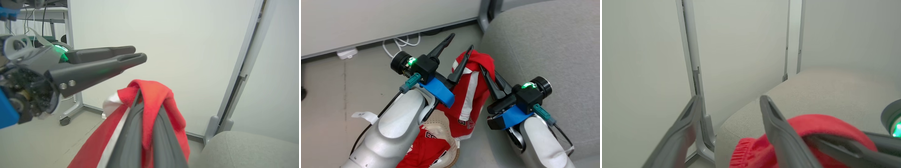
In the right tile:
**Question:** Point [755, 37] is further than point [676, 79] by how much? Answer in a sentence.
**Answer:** The offset in depth of point [755, 37] relative to point [676, 79] is 42.5 centimeters.

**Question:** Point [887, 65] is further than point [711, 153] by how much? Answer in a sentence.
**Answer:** The offset in depth of point [887, 65] relative to point [711, 153] is 33.5 centimeters.

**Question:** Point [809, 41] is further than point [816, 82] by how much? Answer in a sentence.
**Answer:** The offset in depth of point [809, 41] relative to point [816, 82] is 39.9 centimeters.

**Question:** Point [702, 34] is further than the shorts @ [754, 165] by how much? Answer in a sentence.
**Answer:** The offset in depth of point [702, 34] relative to the shorts @ [754, 165] is 56.9 centimeters.

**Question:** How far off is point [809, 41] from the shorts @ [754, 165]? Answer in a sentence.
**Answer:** distance from the shorts @ [754, 165] to point [809, 41] is roughly 127.4 centimeters

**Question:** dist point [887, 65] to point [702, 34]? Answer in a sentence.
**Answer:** The actual distance between point [887, 65] and point [702, 34] is close to 121.1 centimeters.

